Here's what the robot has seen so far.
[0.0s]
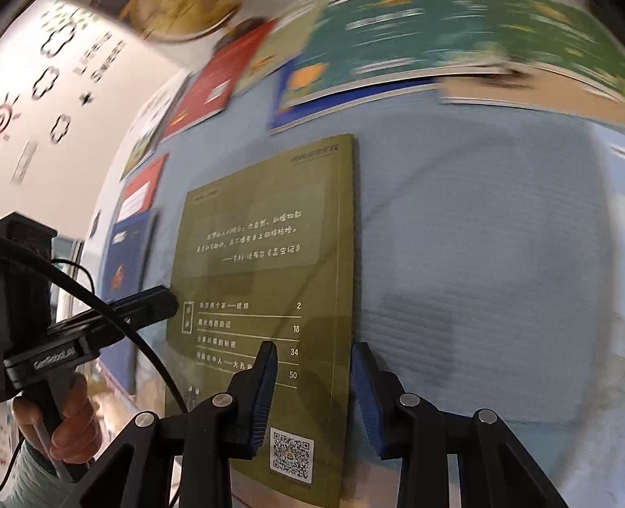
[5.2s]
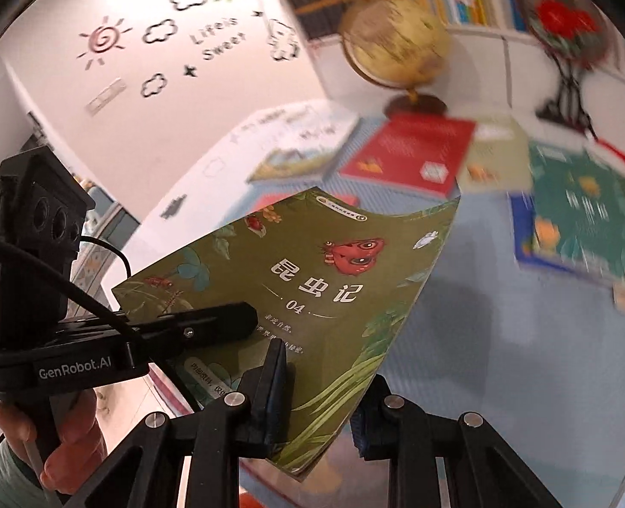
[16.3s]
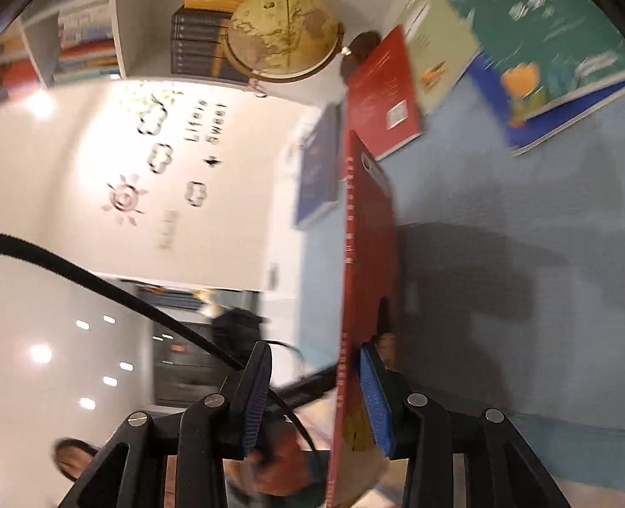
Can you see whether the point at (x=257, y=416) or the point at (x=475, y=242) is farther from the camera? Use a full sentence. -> Comparing the point at (x=257, y=416) with the point at (x=475, y=242), the object at greater depth is the point at (x=475, y=242).
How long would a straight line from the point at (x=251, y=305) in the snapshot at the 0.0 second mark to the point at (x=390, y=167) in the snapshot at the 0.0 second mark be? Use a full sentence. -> Measured point to point, the point at (x=251, y=305) in the snapshot at the 0.0 second mark and the point at (x=390, y=167) in the snapshot at the 0.0 second mark are 11.4 centimetres apart.
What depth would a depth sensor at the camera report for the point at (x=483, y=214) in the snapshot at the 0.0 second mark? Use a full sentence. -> The z-distance from the camera to the point at (x=483, y=214) in the snapshot at the 0.0 second mark is 10.6 centimetres.
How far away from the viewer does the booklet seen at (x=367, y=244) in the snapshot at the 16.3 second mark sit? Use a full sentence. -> The booklet seen at (x=367, y=244) in the snapshot at the 16.3 second mark sits 14.8 centimetres from the camera.
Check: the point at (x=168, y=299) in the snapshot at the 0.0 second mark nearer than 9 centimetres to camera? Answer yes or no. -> no
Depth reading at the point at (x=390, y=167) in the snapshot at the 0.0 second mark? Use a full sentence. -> The point at (x=390, y=167) in the snapshot at the 0.0 second mark has a depth from the camera of 13.8 centimetres.
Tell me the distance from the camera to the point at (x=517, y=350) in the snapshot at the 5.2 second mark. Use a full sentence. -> The camera is separated from the point at (x=517, y=350) in the snapshot at the 5.2 second mark by 16.5 centimetres.
